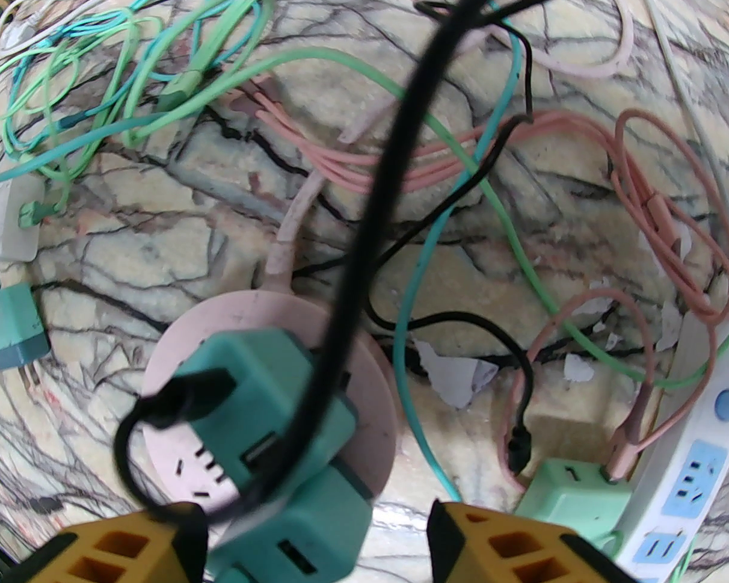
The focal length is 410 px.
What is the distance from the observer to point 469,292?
153 millimetres

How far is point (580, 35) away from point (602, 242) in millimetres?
113

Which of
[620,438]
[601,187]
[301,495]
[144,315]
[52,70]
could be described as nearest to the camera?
[301,495]

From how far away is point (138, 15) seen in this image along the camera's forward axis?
18.9cm

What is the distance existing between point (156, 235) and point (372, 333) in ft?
0.366

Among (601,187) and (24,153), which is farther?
(24,153)

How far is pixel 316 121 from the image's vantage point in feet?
0.544

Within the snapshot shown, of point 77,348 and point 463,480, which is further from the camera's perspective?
point 77,348

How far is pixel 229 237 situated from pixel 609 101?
19.2 centimetres

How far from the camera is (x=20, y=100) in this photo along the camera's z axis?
169 mm

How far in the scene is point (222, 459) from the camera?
0.274 feet

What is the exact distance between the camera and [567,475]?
0.121 meters

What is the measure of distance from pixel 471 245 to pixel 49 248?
9.09 inches

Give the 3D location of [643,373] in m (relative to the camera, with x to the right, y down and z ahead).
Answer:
(0.124, 0.035, 0.140)

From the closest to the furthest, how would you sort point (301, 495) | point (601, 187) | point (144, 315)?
point (301, 495)
point (601, 187)
point (144, 315)

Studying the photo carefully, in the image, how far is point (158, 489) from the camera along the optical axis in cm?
16.5

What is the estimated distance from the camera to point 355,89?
0.164 meters

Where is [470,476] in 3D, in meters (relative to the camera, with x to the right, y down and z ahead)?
(0.045, 0.074, 0.148)

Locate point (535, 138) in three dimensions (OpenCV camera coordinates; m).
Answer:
(0.075, -0.065, 0.152)

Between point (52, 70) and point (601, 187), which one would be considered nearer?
point (601, 187)

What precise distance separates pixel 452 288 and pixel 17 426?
0.285 metres

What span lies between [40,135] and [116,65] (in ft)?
0.232

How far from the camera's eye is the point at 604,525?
0.359ft
